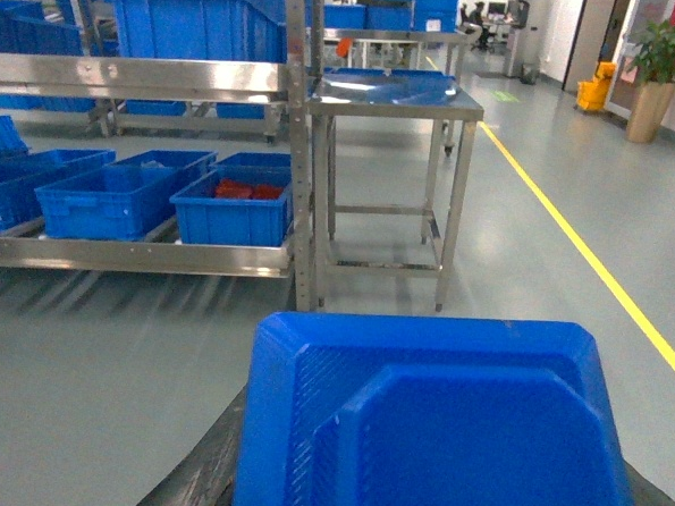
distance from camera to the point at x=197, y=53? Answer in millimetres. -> 1217 mm.
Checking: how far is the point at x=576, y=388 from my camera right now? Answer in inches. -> 2.5 in.
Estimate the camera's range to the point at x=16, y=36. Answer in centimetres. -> 167.2 cm.
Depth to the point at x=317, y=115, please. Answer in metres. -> 1.463 m.
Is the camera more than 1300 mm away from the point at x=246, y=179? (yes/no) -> Yes.
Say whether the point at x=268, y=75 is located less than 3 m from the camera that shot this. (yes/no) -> Yes.
